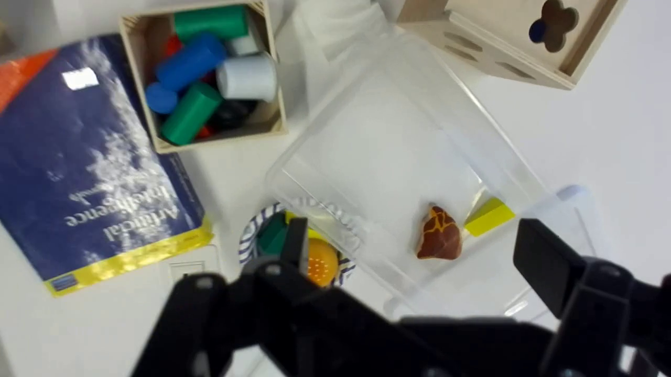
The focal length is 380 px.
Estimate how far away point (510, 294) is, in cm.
60.8
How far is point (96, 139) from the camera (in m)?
0.384
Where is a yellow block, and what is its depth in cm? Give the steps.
Pixel: (493, 213)
Edge pixels: (472, 234), (505, 205)
Apparent size = sqrt((505 - 472)^2 + (234 - 205)^2) = 44 px
Real size ≈ 5.9 cm
Distance from the camera = focal length * real size / apparent size = 380 * 5.9 / 44 = 51.0 cm
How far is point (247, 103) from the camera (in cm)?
39.0
